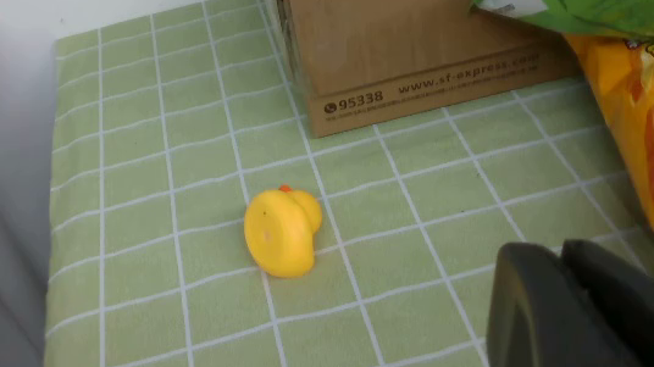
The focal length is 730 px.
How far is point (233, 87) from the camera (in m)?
0.568
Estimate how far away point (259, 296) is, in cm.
41.7
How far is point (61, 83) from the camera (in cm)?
61.8
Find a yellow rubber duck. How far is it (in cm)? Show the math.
Location: (283, 216)
Edges: (272, 274), (289, 188)
Size in the image = √((289 − 272)² + (274 − 188)²) = 88 px
Real size ≈ 5.0 cm
Depth = focal length × real size / size in the image = 730 × 5.0 / 88 = 41.5 cm
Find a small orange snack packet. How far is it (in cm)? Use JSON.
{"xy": [618, 66], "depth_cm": 39.7}
